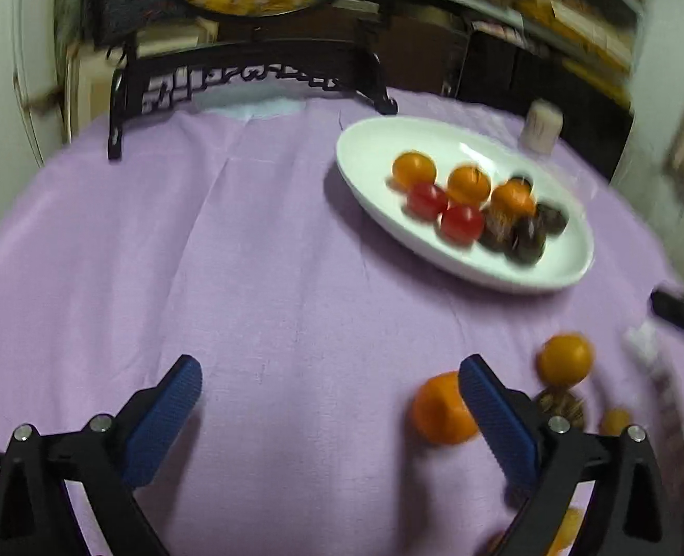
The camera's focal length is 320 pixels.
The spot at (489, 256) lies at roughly 9.1 in from the camera.
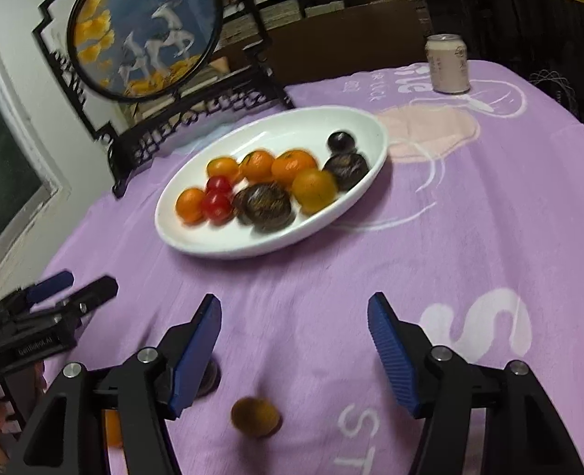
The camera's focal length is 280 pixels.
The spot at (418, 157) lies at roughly 10.1 in from the camera.
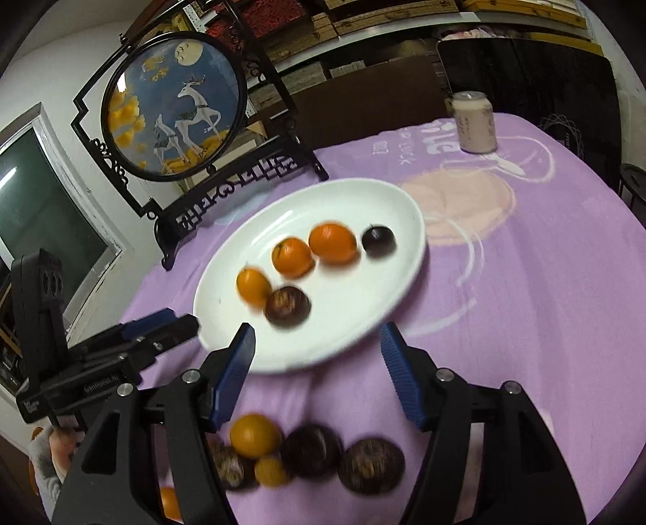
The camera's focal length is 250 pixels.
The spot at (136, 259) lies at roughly 43.2 in from the camera.
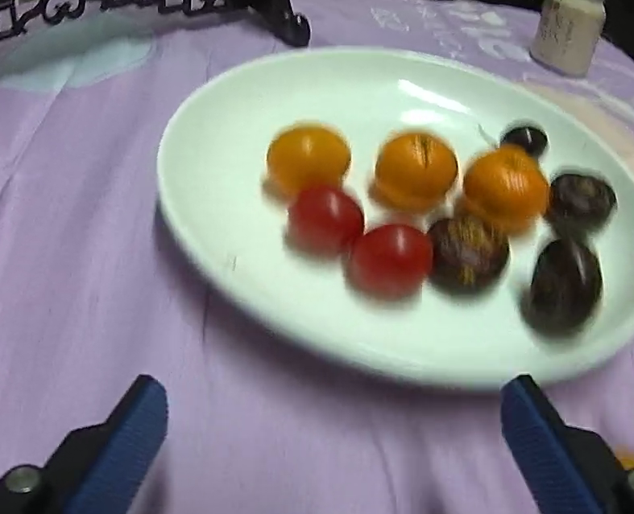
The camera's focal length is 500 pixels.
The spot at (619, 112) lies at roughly 15.2 in from the camera.
